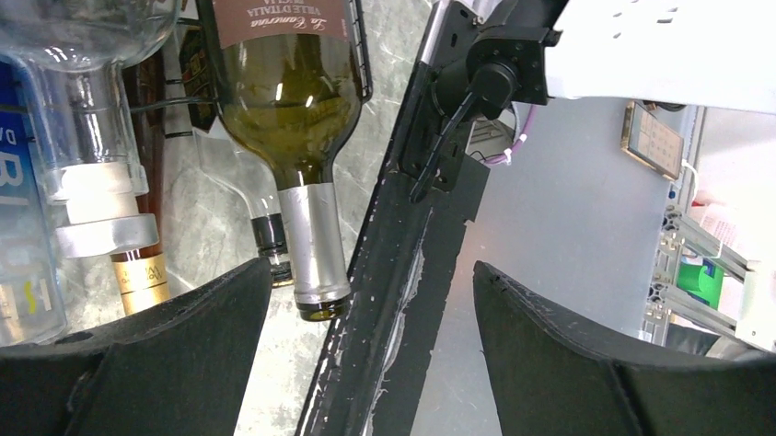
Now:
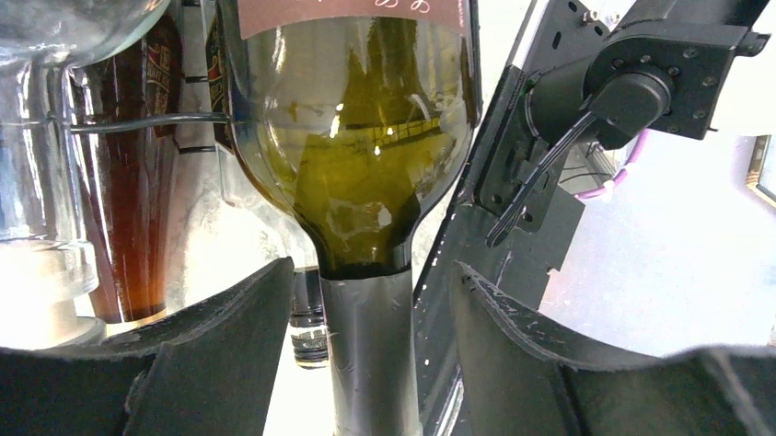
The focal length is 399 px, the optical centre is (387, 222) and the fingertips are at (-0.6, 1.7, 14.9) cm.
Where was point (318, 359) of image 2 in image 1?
[283, 279]
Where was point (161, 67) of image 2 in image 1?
[150, 73]
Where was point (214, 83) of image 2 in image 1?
[189, 82]
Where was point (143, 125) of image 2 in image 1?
[151, 108]
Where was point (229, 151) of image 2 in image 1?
[205, 130]
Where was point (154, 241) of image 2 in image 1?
[152, 200]
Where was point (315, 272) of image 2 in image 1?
[276, 209]
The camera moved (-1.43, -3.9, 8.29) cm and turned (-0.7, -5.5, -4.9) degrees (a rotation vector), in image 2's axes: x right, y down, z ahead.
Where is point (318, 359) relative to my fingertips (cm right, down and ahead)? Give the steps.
Match in image 1: (283, 279)
Lens distortion: small
With the camera's turn undone = (283, 279) rotated by (0.7, 5.5, 4.9) degrees = (319, 266)
Shift in y = 266 − 359 = -93 px
Pixels from centre = 266 − 222 = 44 px
Depth = (focal length × move down − pixels from centre × move ahead) ÷ shift = (399 × (-3.9) − 44 × 8.29) ÷ (-93) = (-1556.1 − 364.76) ÷ (-93) = -1920.86 ÷ (-93) = 20.7 cm
Right of the camera = (x − centre x) × depth ÷ focal length = (318 − 387) × 20.7 ÷ 399 = -3.6 cm
Down from the camera = (y − centre y) × depth ÷ focal length = (359 − 222) × 20.7 ÷ 399 = 7.1 cm
Offset = (right, down, depth) − fingertips = (-3.6, 7.1, 20.7) − (-0.6, 1.7, 14.9) = (-3.0, 5.4, 5.8) cm
Between the fingers? no
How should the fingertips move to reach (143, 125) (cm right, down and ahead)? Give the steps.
Match in image 1: (151, 108)
Lens distortion: small
With the camera's turn undone = (151, 108) rotated by (0.7, 5.5, 4.9) degrees = (209, 91)
Shift in x = 209 − 143 = 66 px
Pixels from centre = 209 − 387 = -178 px
Depth = (focal length × move right − pixels from centre × move ahead) ÷ shift = (399 × (-1.43) − (-178) × 8.29) ÷ 66 = (-570.57 − (-1475.62)) ÷ 66 = 905.05 ÷ 66 = 13.7 cm
Right of the camera ≈ -8.5 cm
Down from the camera ≈ -3.4 cm
Offset = (right, down, depth) − fingertips = (-8.5, -3.4, 13.7) − (-0.6, 1.7, 14.9) = (-7.9, -5.1, -1.2) cm
Between the fingers? no
